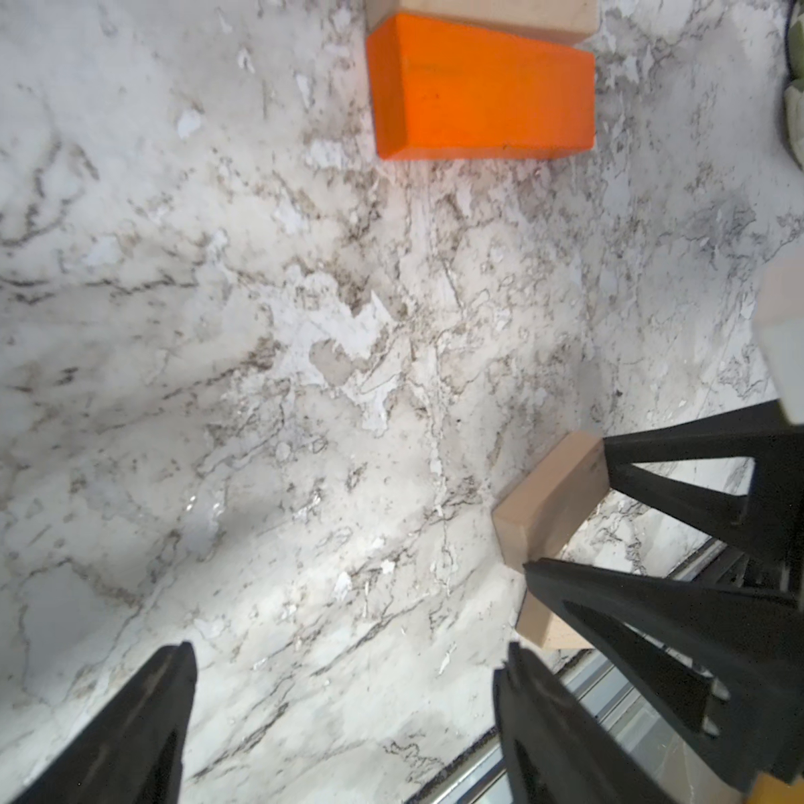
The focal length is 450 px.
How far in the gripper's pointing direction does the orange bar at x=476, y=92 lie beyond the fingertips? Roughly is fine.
9 cm
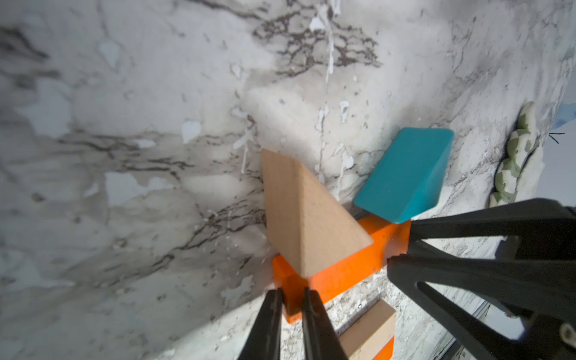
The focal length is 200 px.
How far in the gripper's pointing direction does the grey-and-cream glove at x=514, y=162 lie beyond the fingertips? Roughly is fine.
19 cm
